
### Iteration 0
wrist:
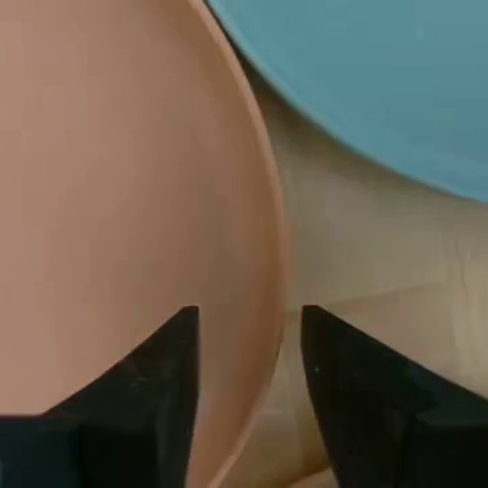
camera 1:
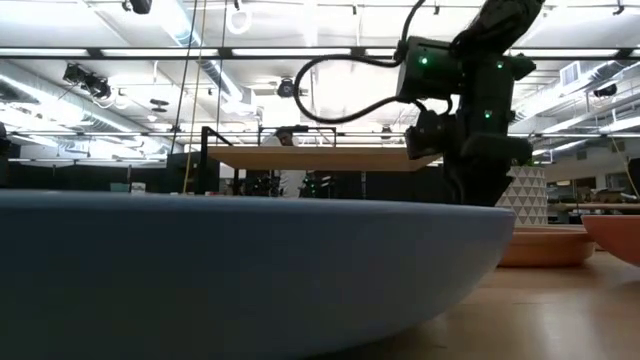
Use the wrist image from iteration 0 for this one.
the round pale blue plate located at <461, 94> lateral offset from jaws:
Right 5cm

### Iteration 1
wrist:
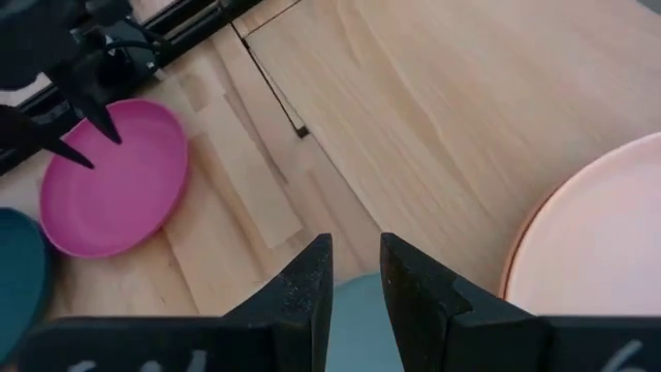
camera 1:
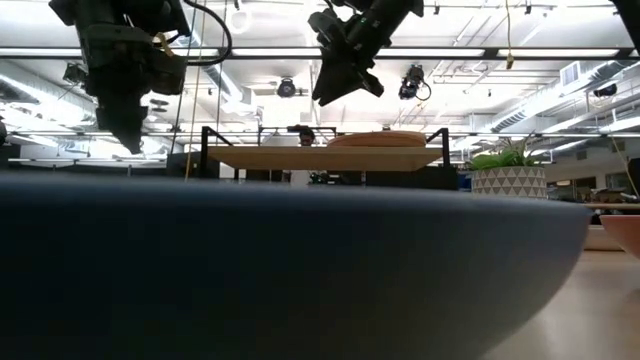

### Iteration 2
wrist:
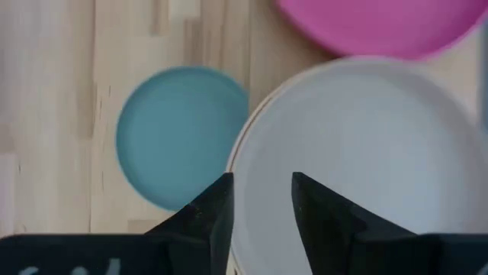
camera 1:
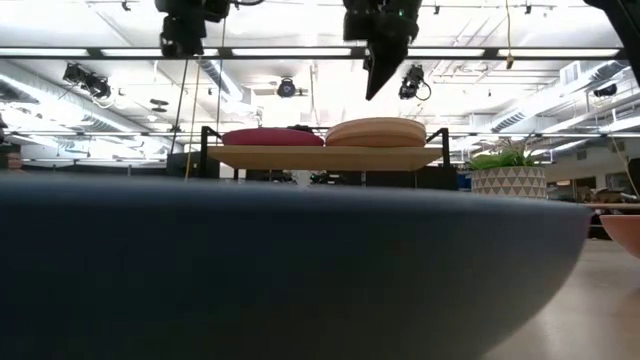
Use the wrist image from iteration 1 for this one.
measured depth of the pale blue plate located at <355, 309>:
31cm
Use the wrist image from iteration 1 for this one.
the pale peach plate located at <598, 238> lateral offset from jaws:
Right 11cm
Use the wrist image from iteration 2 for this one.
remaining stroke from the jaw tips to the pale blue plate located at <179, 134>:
22cm
